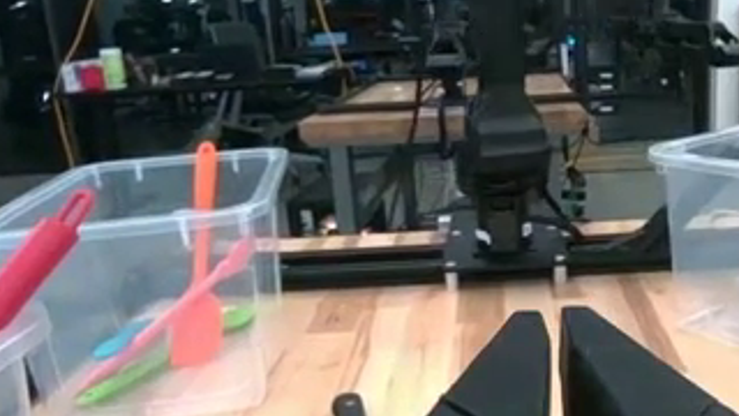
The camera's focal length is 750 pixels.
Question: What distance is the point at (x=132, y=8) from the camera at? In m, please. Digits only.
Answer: 4.635

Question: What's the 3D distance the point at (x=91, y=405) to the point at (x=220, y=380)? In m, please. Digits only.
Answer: 0.087

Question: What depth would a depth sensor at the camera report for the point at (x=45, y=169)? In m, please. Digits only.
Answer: 4.960

